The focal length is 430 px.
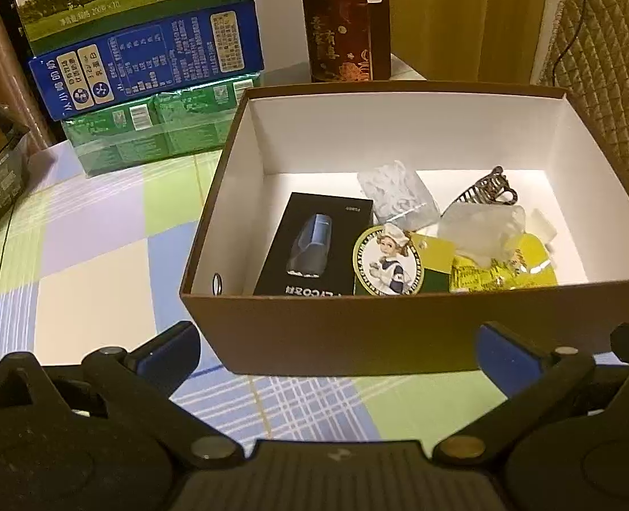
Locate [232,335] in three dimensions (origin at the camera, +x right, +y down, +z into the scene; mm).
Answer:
(-54, 53, 276)

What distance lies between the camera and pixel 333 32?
0.505 metres

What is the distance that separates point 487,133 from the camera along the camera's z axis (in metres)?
0.410

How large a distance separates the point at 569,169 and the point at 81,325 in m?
0.521

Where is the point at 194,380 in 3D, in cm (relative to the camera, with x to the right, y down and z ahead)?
(-10.1, 10.6, 33.7)

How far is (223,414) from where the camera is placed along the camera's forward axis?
0.317 meters

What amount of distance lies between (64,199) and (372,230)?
411 millimetres

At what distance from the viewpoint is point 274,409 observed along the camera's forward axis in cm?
31.7

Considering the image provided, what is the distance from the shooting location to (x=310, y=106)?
1.316 ft

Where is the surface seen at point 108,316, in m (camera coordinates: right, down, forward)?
(-0.201, 0.062, 0.378)

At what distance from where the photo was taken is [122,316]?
0.379m

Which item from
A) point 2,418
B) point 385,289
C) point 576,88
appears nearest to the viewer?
point 2,418

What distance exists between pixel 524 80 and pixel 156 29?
0.886 metres

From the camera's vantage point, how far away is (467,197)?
16.15 inches

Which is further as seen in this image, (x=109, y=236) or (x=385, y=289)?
(x=109, y=236)

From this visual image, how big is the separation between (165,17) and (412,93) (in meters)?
0.271

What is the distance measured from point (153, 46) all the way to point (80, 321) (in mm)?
299

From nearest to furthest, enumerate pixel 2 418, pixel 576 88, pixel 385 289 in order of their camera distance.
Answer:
pixel 2 418 → pixel 385 289 → pixel 576 88

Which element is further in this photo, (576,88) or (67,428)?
(576,88)

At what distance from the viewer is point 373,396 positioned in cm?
31.6

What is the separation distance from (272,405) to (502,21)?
872 mm

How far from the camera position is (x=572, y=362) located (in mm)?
82

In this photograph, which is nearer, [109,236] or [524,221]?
[524,221]
